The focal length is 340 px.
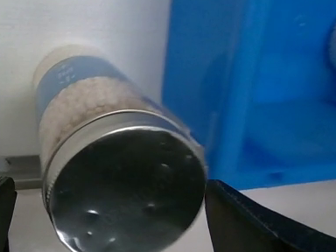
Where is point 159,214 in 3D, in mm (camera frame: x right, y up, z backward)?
(-3, -33, -127)

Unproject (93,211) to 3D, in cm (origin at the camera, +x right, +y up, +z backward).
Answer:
(-2.6, -3.0, -11.6)

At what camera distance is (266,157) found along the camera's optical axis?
20.2cm

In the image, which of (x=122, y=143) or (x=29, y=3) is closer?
(x=122, y=143)

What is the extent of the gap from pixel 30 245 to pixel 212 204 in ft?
0.660

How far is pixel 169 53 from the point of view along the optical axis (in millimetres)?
253

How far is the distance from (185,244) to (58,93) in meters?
0.240

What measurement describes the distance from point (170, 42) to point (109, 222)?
161mm

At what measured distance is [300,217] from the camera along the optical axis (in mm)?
386

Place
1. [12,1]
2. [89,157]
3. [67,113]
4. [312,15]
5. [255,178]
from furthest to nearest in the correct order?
1. [312,15]
2. [12,1]
3. [255,178]
4. [67,113]
5. [89,157]

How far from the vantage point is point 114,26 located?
0.240 meters

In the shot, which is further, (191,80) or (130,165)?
(191,80)

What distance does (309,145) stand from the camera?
226mm

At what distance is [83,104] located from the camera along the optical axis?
0.131m

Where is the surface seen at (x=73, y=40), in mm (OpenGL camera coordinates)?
(-64, 58, -233)

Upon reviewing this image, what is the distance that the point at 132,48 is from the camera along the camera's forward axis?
0.250 meters

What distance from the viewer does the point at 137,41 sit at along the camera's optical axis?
0.820 feet

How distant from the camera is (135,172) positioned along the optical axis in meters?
0.116

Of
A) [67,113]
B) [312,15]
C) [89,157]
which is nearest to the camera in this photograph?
[89,157]

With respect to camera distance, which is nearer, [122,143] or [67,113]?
[122,143]

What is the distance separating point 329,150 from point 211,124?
3.55 inches

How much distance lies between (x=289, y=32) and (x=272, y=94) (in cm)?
5.1

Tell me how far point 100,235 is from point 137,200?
0.74 inches
